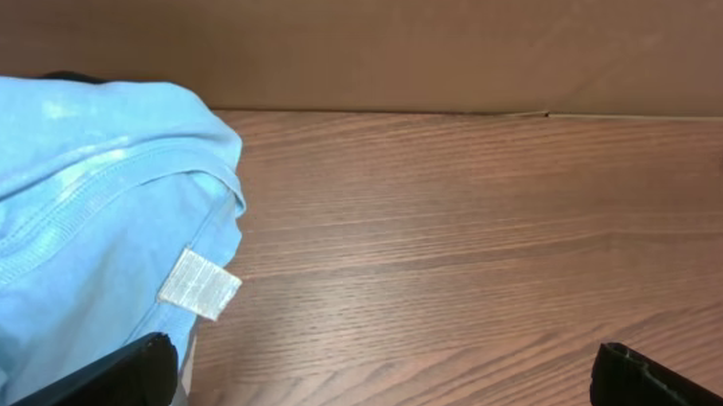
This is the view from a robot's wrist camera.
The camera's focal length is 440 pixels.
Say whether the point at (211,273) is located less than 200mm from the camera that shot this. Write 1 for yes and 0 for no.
0
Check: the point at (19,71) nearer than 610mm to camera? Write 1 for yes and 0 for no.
1
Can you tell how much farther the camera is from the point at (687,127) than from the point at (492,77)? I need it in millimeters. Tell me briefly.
How much farther the point at (687,127) is than the point at (492,77) from the camera: 171mm.
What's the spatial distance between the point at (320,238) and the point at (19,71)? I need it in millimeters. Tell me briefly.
distance from the point at (320,238) to the point at (19,71) is roughly 266mm
